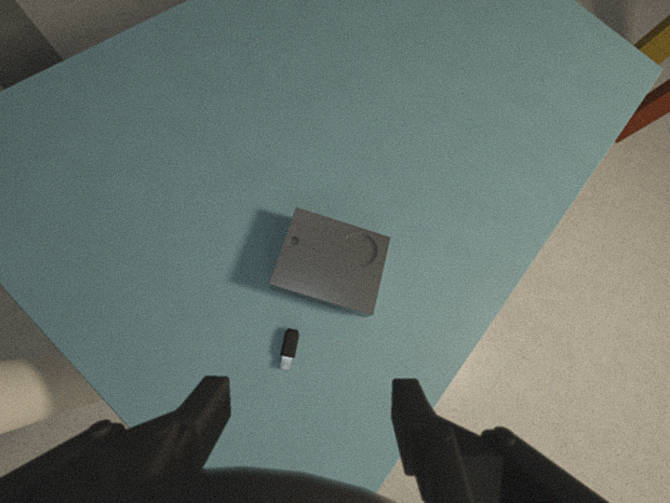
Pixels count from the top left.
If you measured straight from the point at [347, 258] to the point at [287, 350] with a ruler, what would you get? around 14 centimetres
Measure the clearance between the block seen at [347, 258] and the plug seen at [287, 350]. around 4 centimetres
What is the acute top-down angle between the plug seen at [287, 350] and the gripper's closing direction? around 81 degrees
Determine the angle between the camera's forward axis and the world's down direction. around 19 degrees
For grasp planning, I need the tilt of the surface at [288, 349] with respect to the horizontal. around 0 degrees
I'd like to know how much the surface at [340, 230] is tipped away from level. around 0 degrees
